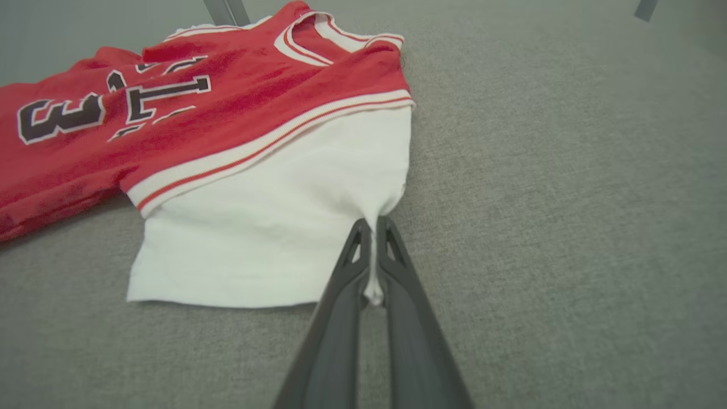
Tell me whether the spot at pixel (555, 262) is closer to the camera than the spot at pixel (617, 172). (Y/N)
Y.
How far apart, point to point, are the spot at pixel (338, 168) and the spot at pixel (555, 262)? Answer in mm. Number only.
105
What's the camera's distance to the spot at pixel (338, 168)? Answer in mm. Number only.
145
If I'm looking through this camera, how far away is the spot at pixel (251, 178)? Answer in mm. Number only.
151
distance camera the spot at pixel (224, 158)
Answer in mm. Number only.
159
how about the spot at pixel (349, 86), is it farther than 90 mm from the camera
(Y/N)
Y.
How far is it from the spot at pixel (251, 178) over to the spot at pixel (224, 158)? Answer in mm. Number only.
24
